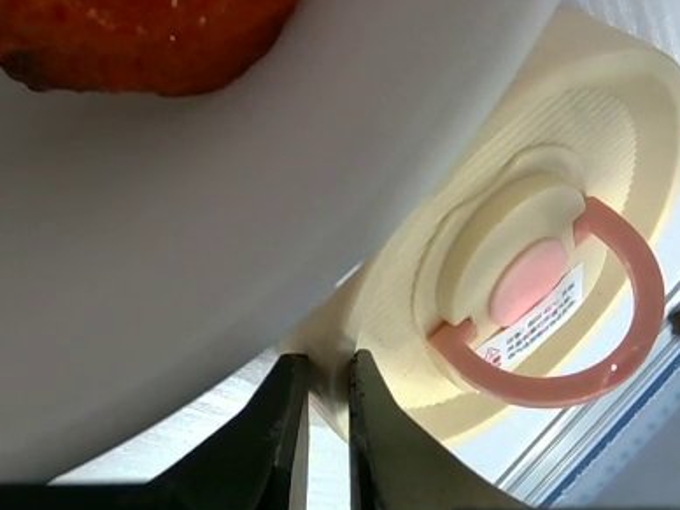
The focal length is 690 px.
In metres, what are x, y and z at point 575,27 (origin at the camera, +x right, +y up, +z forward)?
(0.049, 0.047, 0.144)

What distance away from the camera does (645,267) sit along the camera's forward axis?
160 millimetres

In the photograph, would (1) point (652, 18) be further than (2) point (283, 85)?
Yes

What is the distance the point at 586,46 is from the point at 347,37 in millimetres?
93

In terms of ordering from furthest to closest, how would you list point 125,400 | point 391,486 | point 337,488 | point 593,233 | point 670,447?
point 670,447
point 337,488
point 593,233
point 391,486
point 125,400

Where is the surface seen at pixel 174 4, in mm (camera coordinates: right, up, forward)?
(-13, 19, 52)

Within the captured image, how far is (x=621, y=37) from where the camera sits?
144 millimetres

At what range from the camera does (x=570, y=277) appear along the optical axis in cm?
17.7

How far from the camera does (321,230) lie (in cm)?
5.8

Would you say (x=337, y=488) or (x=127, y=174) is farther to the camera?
(x=337, y=488)

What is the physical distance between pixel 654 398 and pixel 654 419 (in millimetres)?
37

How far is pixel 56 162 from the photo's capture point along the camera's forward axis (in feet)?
0.232

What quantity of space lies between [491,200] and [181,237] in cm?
9.8

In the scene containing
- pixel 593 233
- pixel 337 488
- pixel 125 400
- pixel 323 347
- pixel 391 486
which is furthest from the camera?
pixel 337 488

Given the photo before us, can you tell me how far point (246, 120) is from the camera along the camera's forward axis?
6.6cm

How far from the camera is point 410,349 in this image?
6.36 inches

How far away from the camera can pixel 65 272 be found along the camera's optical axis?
0.060 m

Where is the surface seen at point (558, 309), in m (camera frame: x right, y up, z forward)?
(0.058, -0.015, 0.183)

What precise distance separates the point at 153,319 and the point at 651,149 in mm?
148

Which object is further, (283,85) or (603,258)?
(603,258)

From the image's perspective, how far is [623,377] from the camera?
154 millimetres

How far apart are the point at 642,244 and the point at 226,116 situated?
0.412 ft
